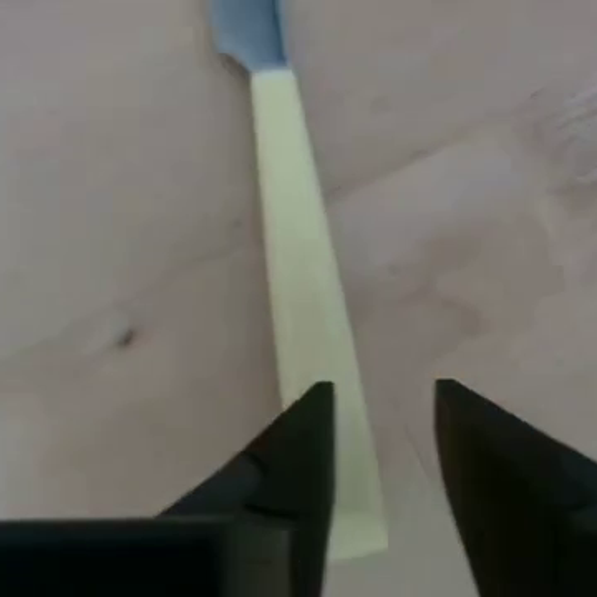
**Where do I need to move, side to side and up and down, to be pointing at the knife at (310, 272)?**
left: 1.5cm / up: 1.8cm

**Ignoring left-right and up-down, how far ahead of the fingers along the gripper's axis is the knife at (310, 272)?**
2.9cm

